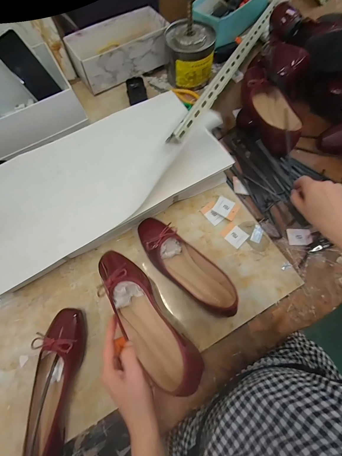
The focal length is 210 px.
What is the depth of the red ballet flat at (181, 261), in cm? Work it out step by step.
Edges: (138, 225), (236, 312)
Actual span ~ 25.9 cm
Apparent span = sqrt((236 - 138)**2 + (312 - 225)**2) = 131 px
Distance from the camera = focal length * actual span / apparent span = 210 * 25.9 / 131 = 41.5 cm
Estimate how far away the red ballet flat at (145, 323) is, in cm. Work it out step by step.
Edges: (100, 258), (194, 393)
Actual span ~ 26.2 cm
Apparent span = sqrt((194 - 100)**2 + (393 - 258)**2) = 165 px
Distance from the camera = focal length * actual span / apparent span = 210 * 26.2 / 165 = 33.3 cm
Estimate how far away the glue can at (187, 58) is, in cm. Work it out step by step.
Edges: (186, 18), (186, 89)
Actual span ~ 19.3 cm
Apparent span = 89 - 18 = 71 px
Distance from the camera = focal length * actual span / apparent span = 210 * 19.3 / 71 = 57.1 cm
